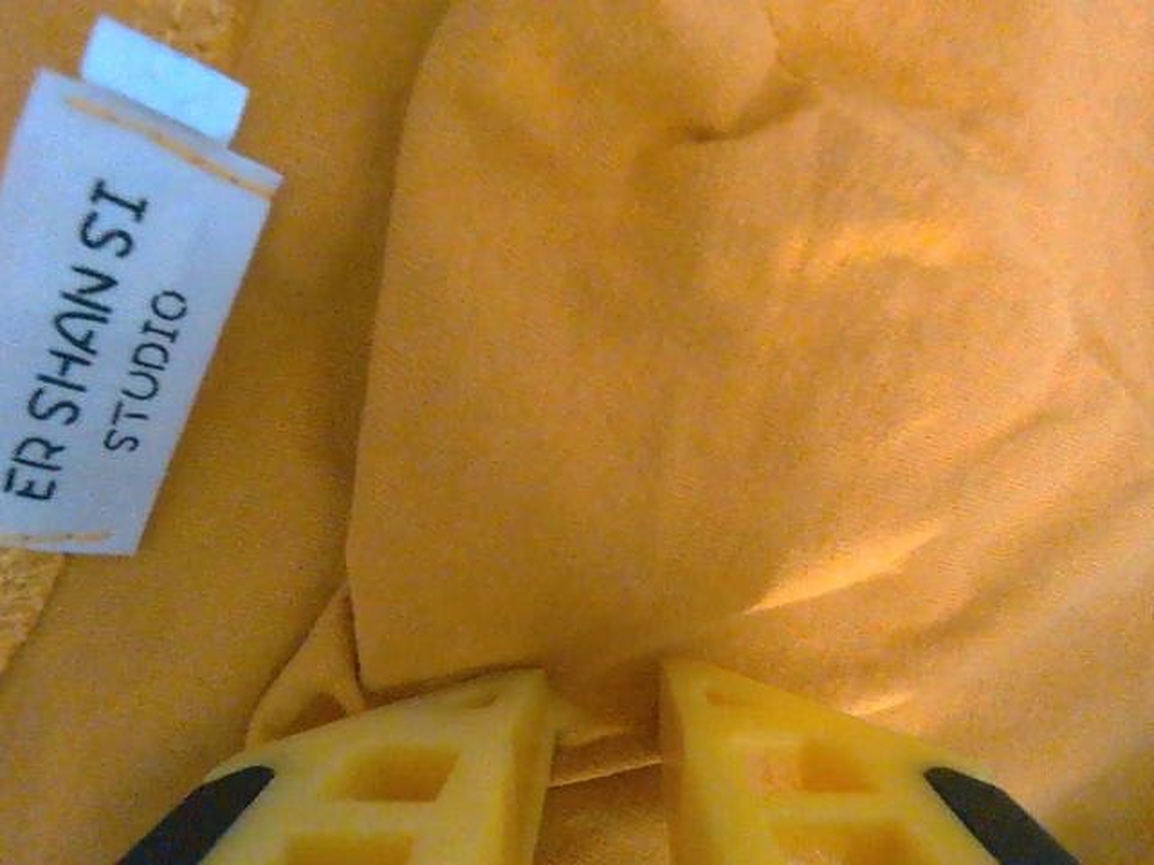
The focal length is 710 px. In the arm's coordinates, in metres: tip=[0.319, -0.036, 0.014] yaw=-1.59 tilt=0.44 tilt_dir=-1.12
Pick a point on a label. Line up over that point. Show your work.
Label: at (112, 307)
Where the gripper would land: (595, 699)
Offset right in the image ~ -0.047 m
Offset up in the image ~ 0.053 m
Image right, in the arm's axes = (cos(yaw), sin(yaw)) = (cos(-1.59), sin(-1.59)) = (-0.019, -1.000)
Image up, in the arm's axes = (-sin(yaw), cos(yaw)) = (1.000, -0.019)
Move = offset right * image right + offset up * image up = -0.047 * (-0.019, -1.000) + 0.053 * (1.000, -0.019) = (0.054, 0.046) m
New position = tip + move = (0.319, -0.036) + (0.054, 0.046) = (0.373, 0.010) m
Distance to move = sqrt(0.054**2 + 0.046**2) = 0.071 m
Lined up before moving (within 0.02 m)? 0.071 >= 0.02, so no
